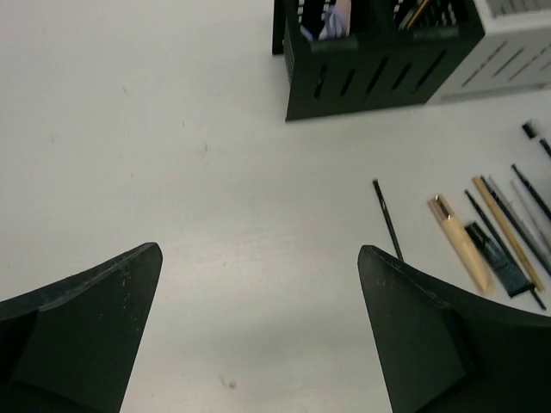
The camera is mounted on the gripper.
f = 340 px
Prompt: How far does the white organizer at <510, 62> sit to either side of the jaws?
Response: 273 mm to the right

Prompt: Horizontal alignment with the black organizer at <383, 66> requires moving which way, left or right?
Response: right

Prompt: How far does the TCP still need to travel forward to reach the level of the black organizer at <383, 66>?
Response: 253 mm

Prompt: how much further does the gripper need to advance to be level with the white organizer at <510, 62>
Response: 289 mm

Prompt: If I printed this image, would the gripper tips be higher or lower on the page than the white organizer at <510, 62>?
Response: lower

